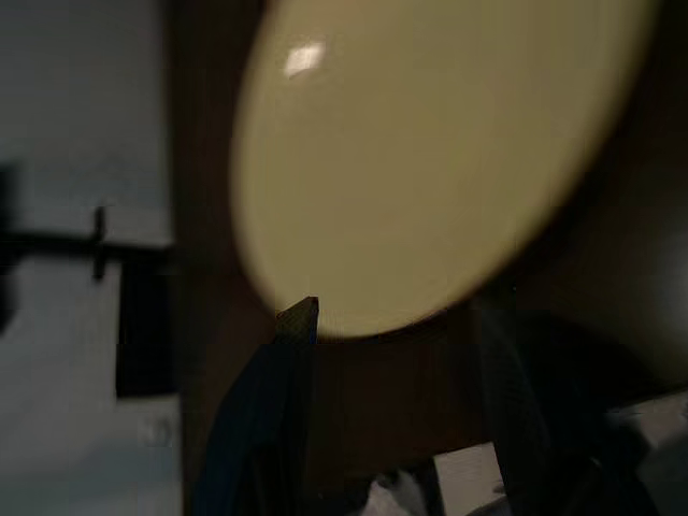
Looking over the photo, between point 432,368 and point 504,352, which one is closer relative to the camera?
point 504,352

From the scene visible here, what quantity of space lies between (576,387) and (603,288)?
0.036 m

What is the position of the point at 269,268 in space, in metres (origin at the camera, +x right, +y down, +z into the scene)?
(-0.037, 0.009, 0.216)

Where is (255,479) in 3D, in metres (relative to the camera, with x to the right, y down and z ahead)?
(-0.013, 0.034, 0.063)

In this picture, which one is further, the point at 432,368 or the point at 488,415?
the point at 432,368

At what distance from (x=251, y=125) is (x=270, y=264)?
0.097m

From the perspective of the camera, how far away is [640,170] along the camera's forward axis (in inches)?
3.94

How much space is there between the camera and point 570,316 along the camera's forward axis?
0.337 ft

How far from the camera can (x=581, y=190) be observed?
0.348 ft

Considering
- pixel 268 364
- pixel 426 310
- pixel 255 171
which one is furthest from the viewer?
pixel 255 171

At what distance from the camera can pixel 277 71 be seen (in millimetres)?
250

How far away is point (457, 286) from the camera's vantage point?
118mm

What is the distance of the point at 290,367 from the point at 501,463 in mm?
47

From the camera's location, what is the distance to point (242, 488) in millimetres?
62

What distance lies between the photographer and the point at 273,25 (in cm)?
25.2

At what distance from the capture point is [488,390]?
9.4 centimetres

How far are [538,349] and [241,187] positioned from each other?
21.7cm

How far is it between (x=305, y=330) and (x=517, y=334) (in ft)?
0.141

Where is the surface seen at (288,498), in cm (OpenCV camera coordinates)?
(-0.8, 3.6, 6.3)

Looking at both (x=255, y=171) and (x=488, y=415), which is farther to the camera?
(x=255, y=171)

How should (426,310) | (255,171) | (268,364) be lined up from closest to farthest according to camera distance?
(268,364) → (426,310) → (255,171)

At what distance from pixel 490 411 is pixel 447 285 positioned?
39 millimetres

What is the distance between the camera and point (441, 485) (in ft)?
2.778
